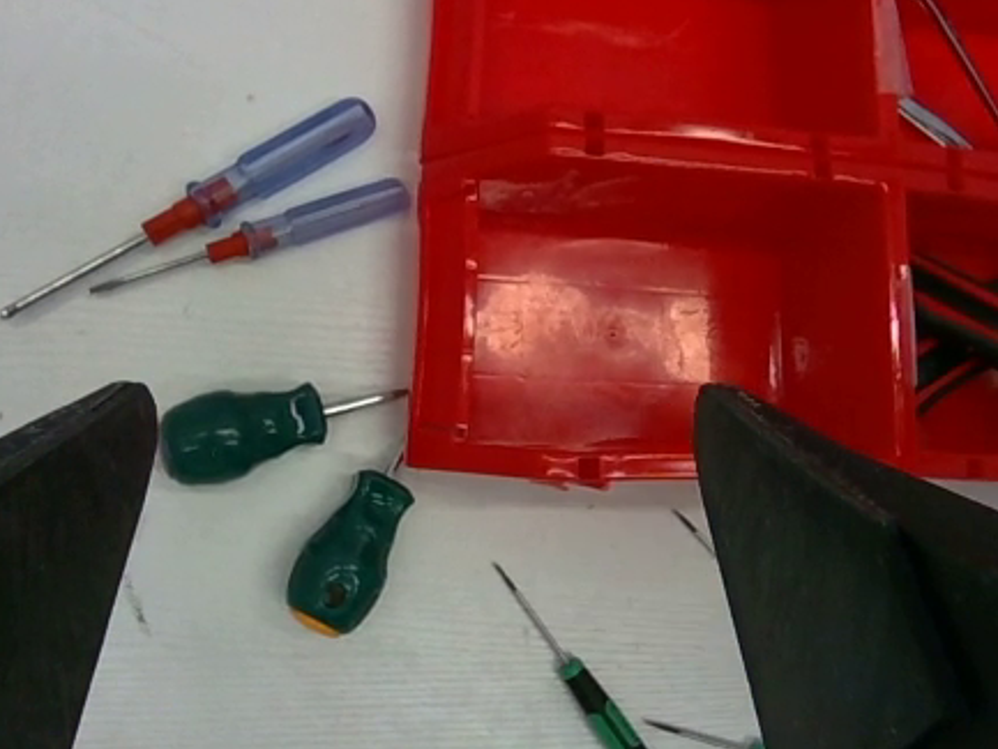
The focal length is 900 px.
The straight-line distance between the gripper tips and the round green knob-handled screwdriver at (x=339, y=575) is 189 mm.
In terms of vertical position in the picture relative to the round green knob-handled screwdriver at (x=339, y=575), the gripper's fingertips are further up.
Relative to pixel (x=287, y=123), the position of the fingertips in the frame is lower.
